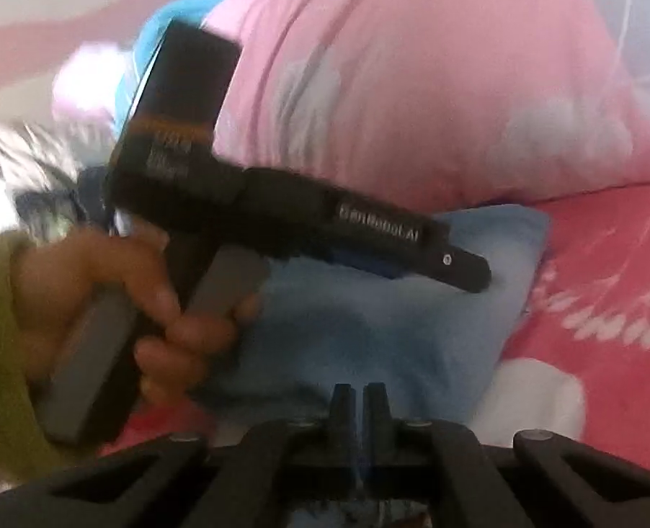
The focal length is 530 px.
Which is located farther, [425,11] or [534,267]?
[425,11]

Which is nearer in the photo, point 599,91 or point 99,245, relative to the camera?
point 99,245

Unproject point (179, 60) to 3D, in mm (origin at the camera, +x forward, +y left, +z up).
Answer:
(191, 57, 78)

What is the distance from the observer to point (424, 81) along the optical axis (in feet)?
1.227

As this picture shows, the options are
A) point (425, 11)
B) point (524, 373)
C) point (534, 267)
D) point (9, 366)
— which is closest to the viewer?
point (9, 366)

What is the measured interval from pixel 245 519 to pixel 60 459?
18.0cm

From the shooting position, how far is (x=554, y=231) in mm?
344

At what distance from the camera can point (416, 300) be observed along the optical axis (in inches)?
9.97

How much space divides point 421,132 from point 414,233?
0.670ft

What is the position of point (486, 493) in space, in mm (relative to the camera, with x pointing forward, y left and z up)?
(70, -23, -33)

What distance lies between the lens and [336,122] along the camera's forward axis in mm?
427

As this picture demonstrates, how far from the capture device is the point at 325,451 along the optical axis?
3.78 inches

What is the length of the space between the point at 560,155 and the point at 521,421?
224mm

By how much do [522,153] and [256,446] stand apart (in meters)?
0.332

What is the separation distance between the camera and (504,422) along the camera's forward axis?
0.667ft

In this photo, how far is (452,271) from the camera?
238mm

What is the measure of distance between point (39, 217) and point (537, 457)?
0.662 metres

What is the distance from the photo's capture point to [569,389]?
0.204 meters

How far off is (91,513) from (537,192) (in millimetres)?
393

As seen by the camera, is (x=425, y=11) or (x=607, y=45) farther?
(x=425, y=11)

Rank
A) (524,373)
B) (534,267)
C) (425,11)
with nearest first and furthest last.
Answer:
(524,373) → (534,267) → (425,11)

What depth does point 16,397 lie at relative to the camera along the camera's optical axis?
18.9cm

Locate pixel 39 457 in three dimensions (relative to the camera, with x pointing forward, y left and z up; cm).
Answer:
(19.5, 12.3, -8.1)
